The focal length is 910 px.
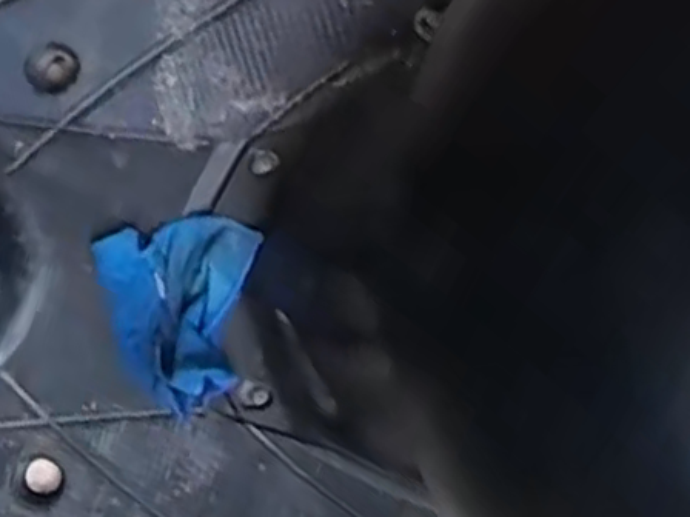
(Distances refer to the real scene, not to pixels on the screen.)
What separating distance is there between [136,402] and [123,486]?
0.180 feet

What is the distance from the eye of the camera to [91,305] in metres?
0.565

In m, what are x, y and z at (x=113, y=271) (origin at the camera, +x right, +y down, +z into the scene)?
(-0.143, 0.008, 0.568)

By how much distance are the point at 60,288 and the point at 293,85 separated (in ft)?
0.624

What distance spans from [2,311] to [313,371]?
0.659 feet

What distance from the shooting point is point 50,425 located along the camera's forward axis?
57.1 cm

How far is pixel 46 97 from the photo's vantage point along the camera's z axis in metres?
0.580

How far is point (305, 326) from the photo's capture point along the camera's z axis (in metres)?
0.502

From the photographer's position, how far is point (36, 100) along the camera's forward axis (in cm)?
58.0

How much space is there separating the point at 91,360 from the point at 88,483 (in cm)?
7.7

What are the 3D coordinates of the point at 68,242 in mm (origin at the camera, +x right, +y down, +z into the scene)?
(-171, -10, 571)

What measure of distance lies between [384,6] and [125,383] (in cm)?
27.8

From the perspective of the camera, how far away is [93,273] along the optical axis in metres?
0.569

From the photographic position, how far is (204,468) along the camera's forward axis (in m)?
0.561

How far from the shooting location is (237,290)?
1.835 feet

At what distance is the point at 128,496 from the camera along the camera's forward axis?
0.567m

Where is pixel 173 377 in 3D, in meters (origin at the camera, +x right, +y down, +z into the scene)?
(-0.102, 0.071, 0.547)

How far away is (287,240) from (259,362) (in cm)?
7.9
